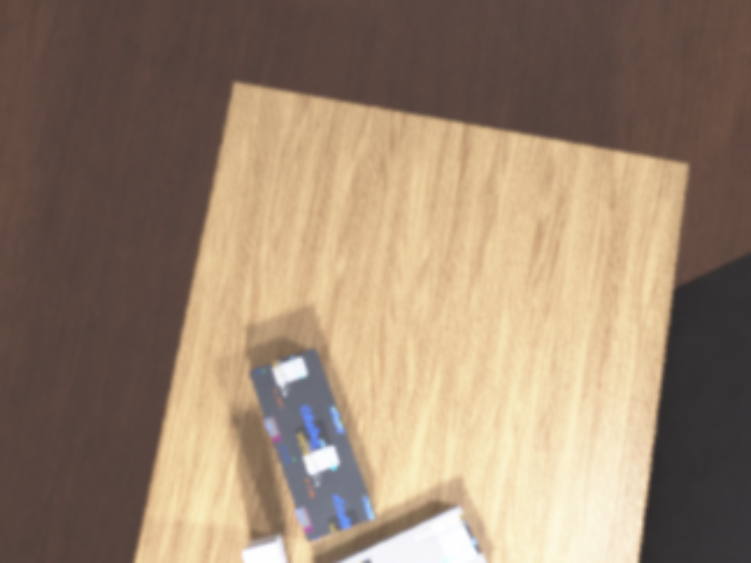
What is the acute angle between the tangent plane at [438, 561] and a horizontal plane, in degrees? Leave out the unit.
0
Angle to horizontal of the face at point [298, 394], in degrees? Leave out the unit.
0
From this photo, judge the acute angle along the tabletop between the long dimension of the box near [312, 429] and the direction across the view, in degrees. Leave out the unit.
70
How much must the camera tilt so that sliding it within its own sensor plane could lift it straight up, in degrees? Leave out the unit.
77
